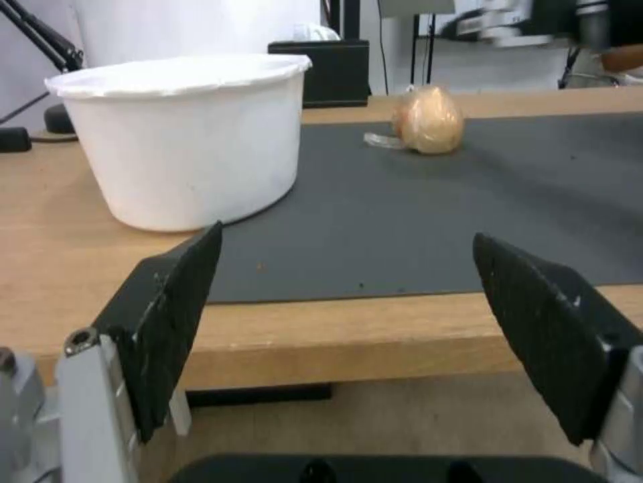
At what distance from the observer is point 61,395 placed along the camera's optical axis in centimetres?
6.4

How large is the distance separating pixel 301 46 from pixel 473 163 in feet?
1.288

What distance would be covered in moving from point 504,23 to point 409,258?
0.177 meters

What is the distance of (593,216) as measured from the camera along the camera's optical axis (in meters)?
0.278

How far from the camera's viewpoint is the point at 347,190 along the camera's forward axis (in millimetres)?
332

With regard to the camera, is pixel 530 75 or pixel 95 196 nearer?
pixel 95 196

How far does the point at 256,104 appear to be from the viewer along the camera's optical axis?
0.814ft

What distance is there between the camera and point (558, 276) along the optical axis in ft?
0.290

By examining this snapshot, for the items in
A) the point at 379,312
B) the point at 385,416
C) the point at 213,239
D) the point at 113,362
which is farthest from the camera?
the point at 385,416

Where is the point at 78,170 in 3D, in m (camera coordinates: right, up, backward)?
(-0.312, 0.068, -0.410)

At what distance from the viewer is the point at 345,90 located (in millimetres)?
659

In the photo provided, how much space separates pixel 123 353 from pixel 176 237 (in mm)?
211

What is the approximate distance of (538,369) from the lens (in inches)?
3.57

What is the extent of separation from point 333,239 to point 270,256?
0.168 feet

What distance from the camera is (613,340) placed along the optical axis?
71 millimetres

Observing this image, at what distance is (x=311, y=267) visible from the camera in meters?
0.231

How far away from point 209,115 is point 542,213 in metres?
0.285

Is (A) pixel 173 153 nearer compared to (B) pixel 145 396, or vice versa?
(B) pixel 145 396

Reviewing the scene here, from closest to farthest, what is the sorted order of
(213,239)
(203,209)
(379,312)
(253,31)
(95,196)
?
1. (213,239)
2. (379,312)
3. (203,209)
4. (95,196)
5. (253,31)

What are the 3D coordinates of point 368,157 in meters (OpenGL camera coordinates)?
(0.059, 0.079, -0.408)

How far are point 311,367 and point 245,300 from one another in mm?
53

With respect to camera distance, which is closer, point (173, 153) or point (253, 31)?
point (173, 153)

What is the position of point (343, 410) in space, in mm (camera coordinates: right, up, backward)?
(72, -422, -1080)
